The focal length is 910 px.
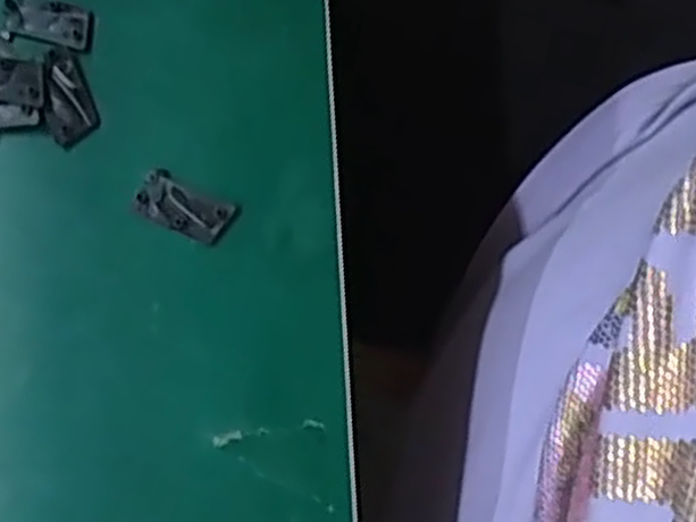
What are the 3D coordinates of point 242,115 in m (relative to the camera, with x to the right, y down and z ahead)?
(-0.038, -0.052, 0.325)

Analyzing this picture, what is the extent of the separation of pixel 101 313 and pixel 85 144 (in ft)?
0.203

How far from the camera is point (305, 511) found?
0.295m

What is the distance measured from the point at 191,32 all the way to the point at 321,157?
0.069m

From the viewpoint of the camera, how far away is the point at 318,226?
0.318m

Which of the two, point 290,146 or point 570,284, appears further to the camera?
point 570,284

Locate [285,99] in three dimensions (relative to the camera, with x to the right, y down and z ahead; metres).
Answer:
(-0.022, -0.058, 0.325)

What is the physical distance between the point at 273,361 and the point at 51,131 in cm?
11.5

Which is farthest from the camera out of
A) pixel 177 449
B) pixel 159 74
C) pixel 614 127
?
pixel 614 127

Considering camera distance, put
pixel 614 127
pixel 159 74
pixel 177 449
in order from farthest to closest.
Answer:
1. pixel 614 127
2. pixel 159 74
3. pixel 177 449

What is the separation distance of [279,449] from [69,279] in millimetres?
93

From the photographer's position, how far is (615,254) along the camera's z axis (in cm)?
35.6

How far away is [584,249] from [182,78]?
17.2 centimetres

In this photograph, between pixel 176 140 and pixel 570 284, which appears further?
pixel 570 284

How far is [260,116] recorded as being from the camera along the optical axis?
1.064 ft

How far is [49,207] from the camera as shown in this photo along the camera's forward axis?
31.5cm

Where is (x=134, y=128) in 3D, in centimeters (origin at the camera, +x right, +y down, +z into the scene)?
(-7.7, -4.8, 32.5)

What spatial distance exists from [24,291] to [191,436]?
7.7cm

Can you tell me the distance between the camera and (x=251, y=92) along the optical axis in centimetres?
32.6

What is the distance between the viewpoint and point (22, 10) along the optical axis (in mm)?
334

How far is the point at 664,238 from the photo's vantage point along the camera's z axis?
0.225 metres

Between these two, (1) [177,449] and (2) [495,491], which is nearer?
(1) [177,449]

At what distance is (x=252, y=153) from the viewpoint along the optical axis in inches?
12.65
